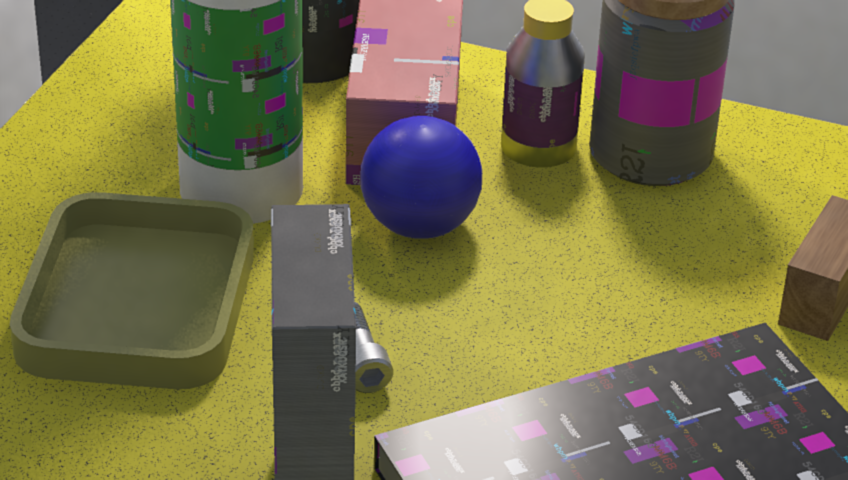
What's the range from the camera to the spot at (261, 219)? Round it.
The camera is 1.2 metres from the spot at (261, 219).

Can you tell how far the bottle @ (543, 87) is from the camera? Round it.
About 1.3 metres from the camera.

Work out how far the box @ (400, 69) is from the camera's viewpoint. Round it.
The box @ (400, 69) sits about 1.3 metres away.

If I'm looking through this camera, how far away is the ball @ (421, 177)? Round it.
1.2 metres from the camera.

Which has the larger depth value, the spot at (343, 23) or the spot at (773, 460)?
Looks like the spot at (343, 23).

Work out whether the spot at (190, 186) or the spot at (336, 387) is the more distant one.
The spot at (190, 186).

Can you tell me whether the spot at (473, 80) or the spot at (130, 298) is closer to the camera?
That's the spot at (130, 298).

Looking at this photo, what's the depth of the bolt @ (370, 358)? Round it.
The bolt @ (370, 358) sits about 1.1 metres away.

